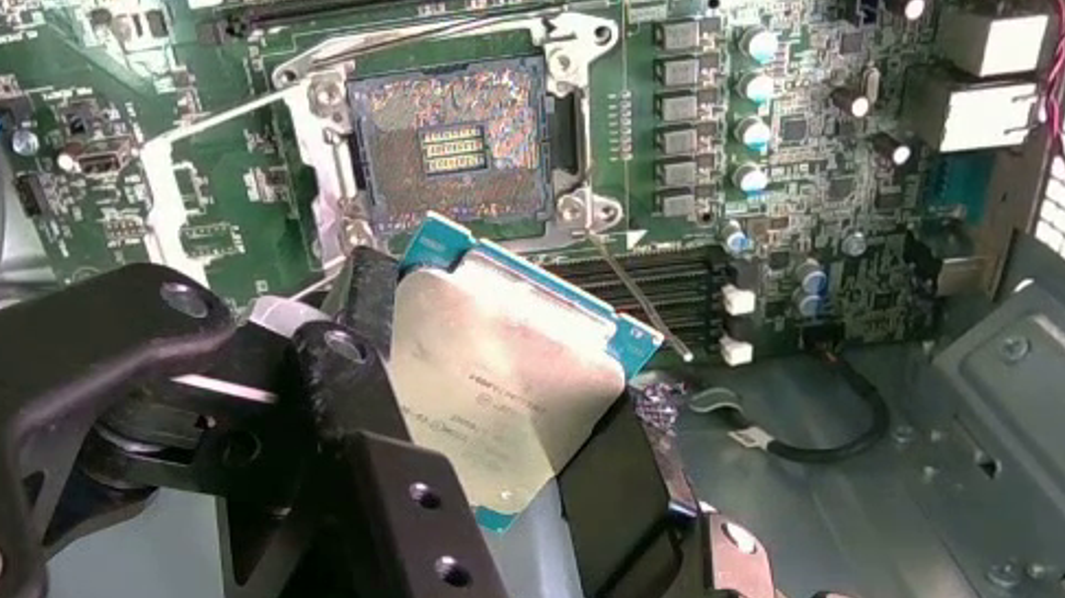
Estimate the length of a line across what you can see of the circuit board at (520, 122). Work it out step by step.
True size ≈ 27.7 cm
Endpoints: (5, 122), (897, 122)
Size in the image = 897 - 5 = 892 px
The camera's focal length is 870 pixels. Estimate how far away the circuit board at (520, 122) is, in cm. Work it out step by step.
Distance from the camera = focal length * true size / size in the image = 870 * 27.7 / 892 = 27.0 cm
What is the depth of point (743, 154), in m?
0.27
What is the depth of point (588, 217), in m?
0.28
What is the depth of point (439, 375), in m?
0.14
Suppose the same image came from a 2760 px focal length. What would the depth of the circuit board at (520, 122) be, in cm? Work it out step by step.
Distance from the camera = focal length * true size / size in the image = 2760 * 27.7 / 892 = 85.7 cm
